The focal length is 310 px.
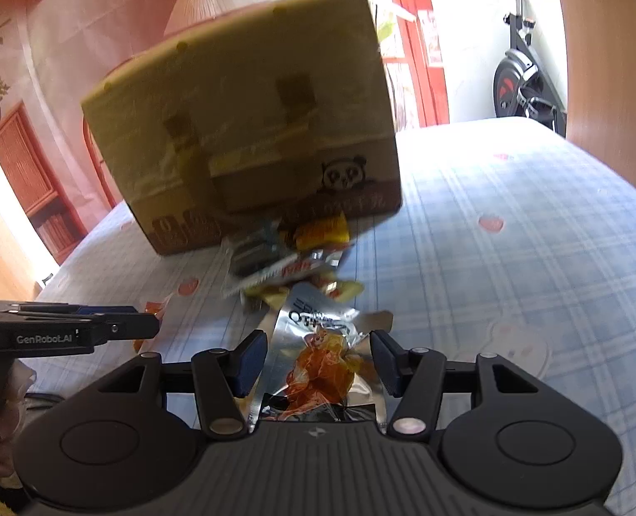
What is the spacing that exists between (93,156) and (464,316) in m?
0.820

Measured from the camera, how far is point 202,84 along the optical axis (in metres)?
0.220

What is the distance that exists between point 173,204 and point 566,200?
1.342 ft

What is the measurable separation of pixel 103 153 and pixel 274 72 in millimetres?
202

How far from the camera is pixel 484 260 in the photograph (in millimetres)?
216

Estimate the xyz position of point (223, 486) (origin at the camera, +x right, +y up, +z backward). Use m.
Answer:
(-0.015, -0.037, -0.039)

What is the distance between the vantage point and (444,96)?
653mm

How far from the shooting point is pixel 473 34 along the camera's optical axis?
1134mm

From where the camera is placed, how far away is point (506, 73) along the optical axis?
1.017m

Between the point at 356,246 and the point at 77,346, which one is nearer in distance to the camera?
the point at 77,346

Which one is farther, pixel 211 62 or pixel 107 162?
pixel 107 162

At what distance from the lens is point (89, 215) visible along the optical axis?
673mm

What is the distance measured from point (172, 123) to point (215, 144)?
1.88 inches

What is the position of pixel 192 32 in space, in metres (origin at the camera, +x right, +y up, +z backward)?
(-0.103, 0.186, -0.191)

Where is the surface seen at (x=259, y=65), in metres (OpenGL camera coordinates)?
(-0.046, 0.153, -0.211)

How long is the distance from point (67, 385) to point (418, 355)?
32.8 centimetres

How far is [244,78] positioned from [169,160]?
110 mm

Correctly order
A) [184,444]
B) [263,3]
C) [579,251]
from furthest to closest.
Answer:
[263,3] → [579,251] → [184,444]

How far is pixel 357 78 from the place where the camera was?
0.713 ft

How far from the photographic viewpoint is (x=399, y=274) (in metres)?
0.232

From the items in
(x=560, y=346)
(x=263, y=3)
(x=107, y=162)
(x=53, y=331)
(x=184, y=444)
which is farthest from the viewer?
(x=263, y=3)

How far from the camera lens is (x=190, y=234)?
325 mm

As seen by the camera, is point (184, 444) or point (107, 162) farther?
point (107, 162)
